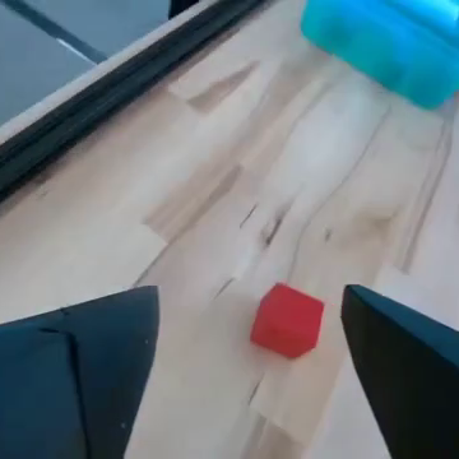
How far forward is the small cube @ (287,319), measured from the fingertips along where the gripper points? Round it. Approx. 0.11 meters.
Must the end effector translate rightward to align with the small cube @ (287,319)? Yes.
